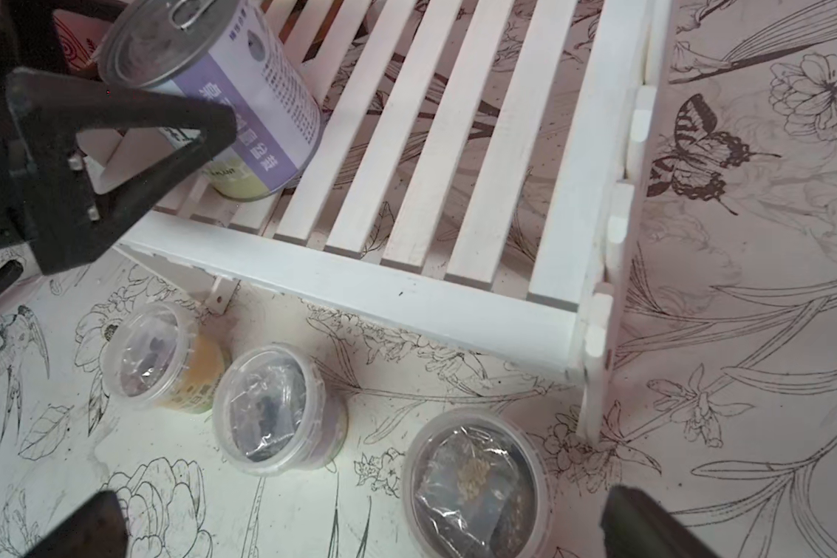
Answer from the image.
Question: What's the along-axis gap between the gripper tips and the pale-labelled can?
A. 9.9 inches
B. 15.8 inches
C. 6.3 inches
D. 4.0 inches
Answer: C

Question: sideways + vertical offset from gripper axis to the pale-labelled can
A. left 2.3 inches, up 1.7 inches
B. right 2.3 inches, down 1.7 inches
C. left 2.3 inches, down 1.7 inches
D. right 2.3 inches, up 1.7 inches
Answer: A

